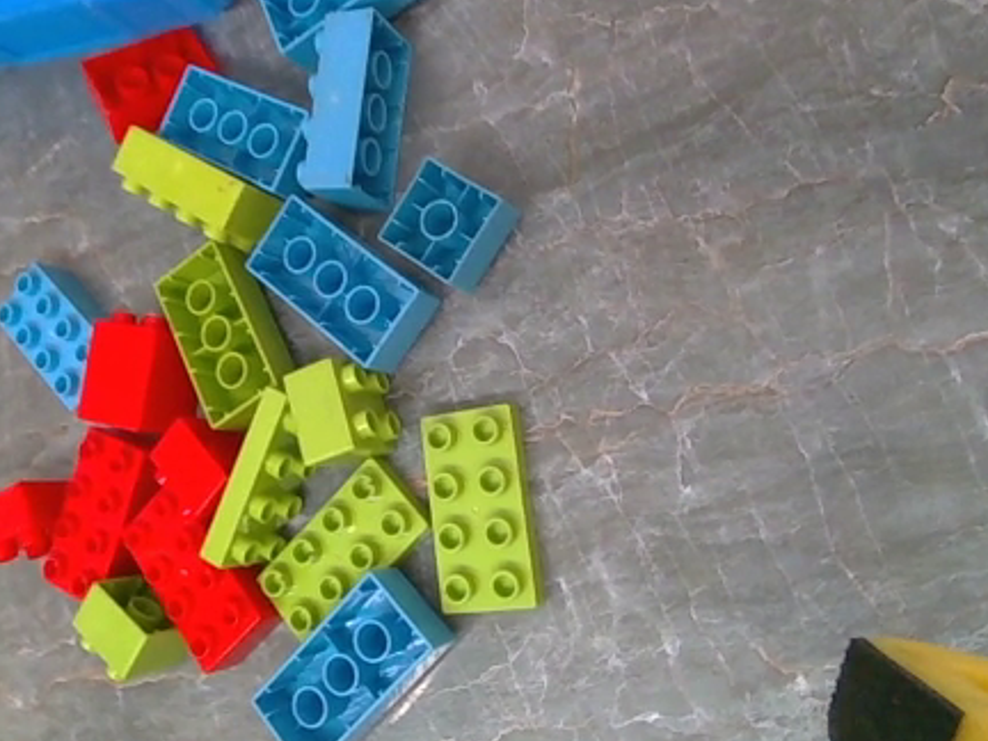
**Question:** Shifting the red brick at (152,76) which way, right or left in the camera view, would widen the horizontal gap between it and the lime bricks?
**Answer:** Left.

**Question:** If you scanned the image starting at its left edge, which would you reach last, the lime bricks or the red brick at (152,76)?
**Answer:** The lime bricks.

